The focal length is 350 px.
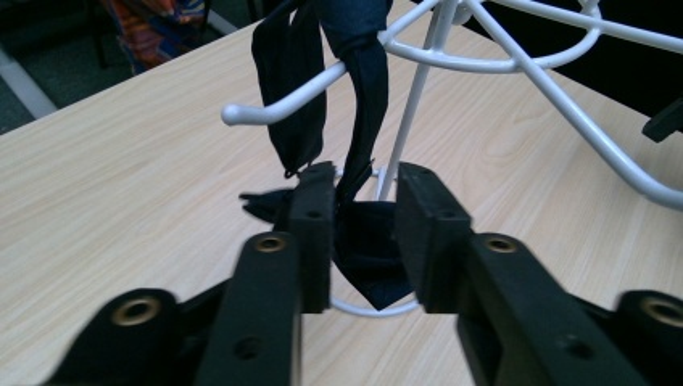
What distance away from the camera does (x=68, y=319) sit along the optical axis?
23.5 cm

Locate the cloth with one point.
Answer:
(369, 89)

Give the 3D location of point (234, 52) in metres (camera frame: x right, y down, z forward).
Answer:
(-0.132, -0.173, 0.427)

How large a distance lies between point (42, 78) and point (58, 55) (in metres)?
0.140

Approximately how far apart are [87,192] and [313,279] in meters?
0.297

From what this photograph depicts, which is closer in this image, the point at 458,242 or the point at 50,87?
the point at 458,242

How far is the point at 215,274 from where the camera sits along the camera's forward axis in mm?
263

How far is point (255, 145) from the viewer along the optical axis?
13.44 inches

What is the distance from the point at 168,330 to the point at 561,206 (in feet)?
1.206

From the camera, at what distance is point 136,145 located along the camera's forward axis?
1.073 ft

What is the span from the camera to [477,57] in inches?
18.59

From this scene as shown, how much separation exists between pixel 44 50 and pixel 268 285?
1.889 meters

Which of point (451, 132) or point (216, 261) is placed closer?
point (216, 261)

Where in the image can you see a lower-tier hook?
[282, 102]

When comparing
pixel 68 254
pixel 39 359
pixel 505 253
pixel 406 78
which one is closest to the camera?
pixel 505 253

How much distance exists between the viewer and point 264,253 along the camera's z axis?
71 mm

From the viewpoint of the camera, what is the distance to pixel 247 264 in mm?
67

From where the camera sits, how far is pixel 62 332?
230 mm

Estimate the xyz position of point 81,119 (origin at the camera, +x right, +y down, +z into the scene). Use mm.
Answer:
(-255, -72, 339)
